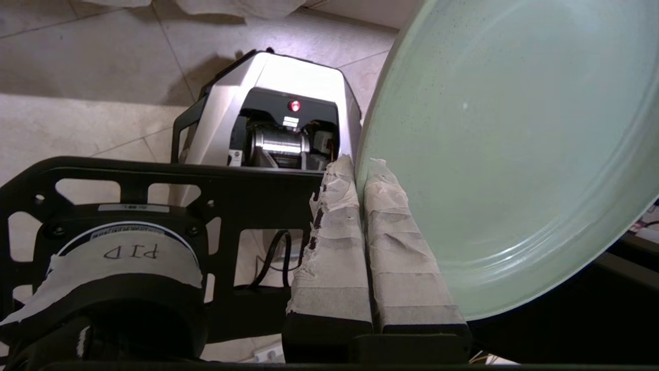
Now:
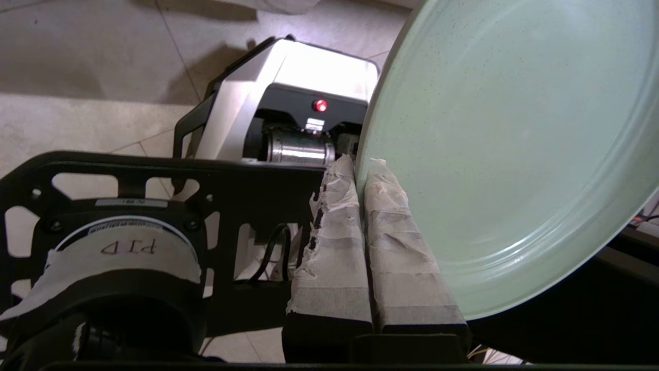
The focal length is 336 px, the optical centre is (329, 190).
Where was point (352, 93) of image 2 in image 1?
[324, 96]
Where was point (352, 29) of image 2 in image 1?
[328, 42]
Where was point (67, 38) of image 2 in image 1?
[86, 51]
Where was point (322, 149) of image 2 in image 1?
[298, 143]
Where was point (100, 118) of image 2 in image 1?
[110, 117]
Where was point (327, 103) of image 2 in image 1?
[300, 104]
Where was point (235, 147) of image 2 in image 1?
[222, 140]
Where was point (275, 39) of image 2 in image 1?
[256, 51]
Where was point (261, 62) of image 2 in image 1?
[244, 70]
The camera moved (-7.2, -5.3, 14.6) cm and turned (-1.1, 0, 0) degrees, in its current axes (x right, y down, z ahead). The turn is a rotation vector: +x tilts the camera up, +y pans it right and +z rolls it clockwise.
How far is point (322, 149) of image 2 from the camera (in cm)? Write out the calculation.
Match in image 1: (298, 143)
Lens distortion: small
Without the rotation = (298, 143) rotated by (1.1, 0, 0) degrees = (298, 136)
Shift in x = 298 − 322 = -24 px
Pixels from centre = 298 − 329 = -31 px
Depth = (focal length × move right − pixels from centre × move ahead) / shift = (336 × (-7.2) − (-31) × 14.6) / (-24) = (-2419.2 − (-452.6)) / (-24) = -1966.6 / (-24) = 81.9 cm
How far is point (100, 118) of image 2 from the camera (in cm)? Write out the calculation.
Match in image 1: (110, 117)
Lens distortion: small
Without the rotation = (110, 117) rotated by (1.1, 0, 0) degrees = (109, 110)
Shift in x = 109 − 100 = 9 px, too small to triangulate
Depth by eye ≈ 80.2 cm
